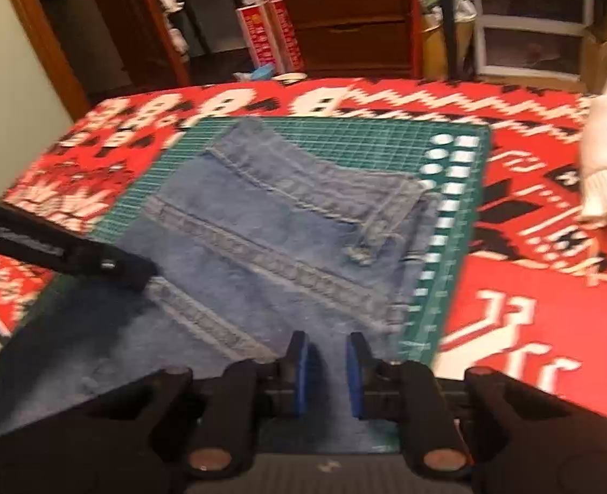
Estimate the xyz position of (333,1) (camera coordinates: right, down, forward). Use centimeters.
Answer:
(9.4, -87.3, 123.3)

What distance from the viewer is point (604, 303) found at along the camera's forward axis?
155 millimetres

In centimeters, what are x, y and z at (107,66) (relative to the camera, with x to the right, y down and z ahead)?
(-139.4, -125.8, 237.2)

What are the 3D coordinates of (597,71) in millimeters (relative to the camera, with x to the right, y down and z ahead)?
(957, -580, 959)

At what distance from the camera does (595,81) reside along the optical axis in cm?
98.7

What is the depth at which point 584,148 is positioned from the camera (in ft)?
0.655

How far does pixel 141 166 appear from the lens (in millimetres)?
384

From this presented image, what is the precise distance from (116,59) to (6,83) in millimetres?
1502

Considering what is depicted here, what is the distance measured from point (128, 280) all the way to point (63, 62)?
1434 mm

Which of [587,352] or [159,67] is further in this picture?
[159,67]

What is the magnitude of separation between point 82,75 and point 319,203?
3.057m

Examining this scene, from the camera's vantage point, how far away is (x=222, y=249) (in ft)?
0.727

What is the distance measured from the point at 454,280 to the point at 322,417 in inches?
3.92

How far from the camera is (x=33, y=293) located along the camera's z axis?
292mm

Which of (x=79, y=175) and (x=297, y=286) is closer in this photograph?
(x=297, y=286)

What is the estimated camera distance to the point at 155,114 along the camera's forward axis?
483 mm

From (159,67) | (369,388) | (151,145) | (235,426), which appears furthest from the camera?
(159,67)

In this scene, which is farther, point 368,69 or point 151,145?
point 368,69

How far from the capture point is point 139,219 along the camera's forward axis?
25.7 centimetres

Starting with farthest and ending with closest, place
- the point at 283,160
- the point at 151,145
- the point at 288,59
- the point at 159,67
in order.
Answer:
the point at 159,67
the point at 288,59
the point at 151,145
the point at 283,160

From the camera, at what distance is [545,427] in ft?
0.180

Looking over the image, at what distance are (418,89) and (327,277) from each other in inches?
9.64

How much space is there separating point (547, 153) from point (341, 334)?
201 mm
